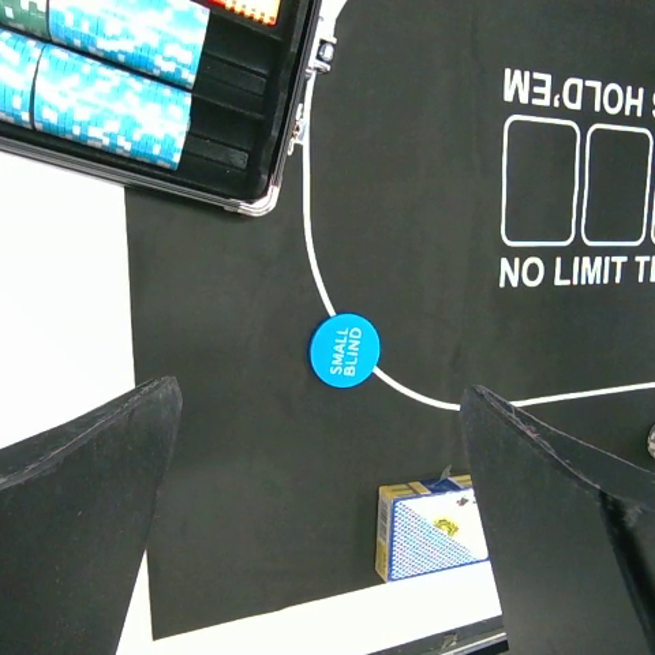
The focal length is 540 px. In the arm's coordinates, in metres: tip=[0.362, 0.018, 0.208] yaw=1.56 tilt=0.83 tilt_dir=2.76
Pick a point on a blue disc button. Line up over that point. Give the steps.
Blue disc button: pixel (345, 344)
Going straight down, the gripper lands at: (215, 323)
Error right in the image ≈ 0.085 m
Error up in the image ≈ -0.016 m
Image right, in the arm's axes = (cos(yaw), sin(yaw)) = (cos(1.56), sin(1.56)) = (0.011, 1.000)
Image up, in the arm's axes = (-sin(yaw), cos(yaw)) = (-1.000, 0.011)
Move = error right * image right + error up * image up = 0.085 * (0.011, 1.000) + (-0.016) * (-1.000, 0.011) = (0.017, 0.085) m
Target = tip + move = (0.362, 0.018) + (0.017, 0.085) = (0.379, 0.103) m
Distance to move = sqrt(0.017^2 + 0.085^2) = 0.087 m
Lined up already (within 0.02 m)? 0.087 >= 0.02, so no
